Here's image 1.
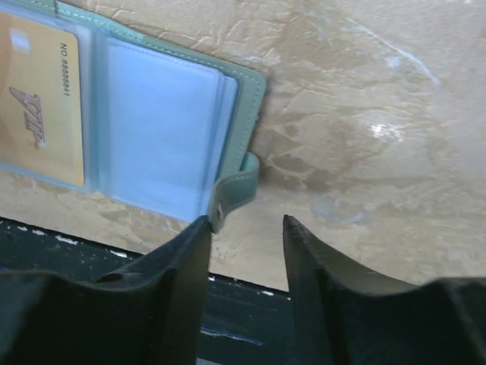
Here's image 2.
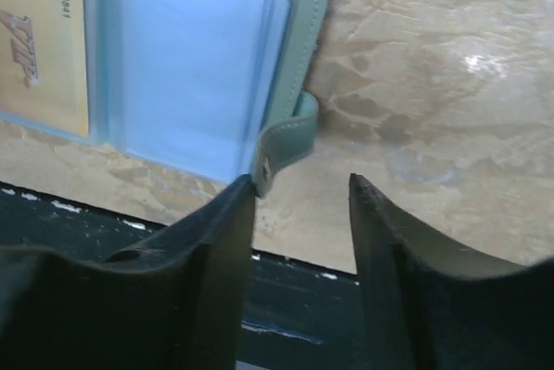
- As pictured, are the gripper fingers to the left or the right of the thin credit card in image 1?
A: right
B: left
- A
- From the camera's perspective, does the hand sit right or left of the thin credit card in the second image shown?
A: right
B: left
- A
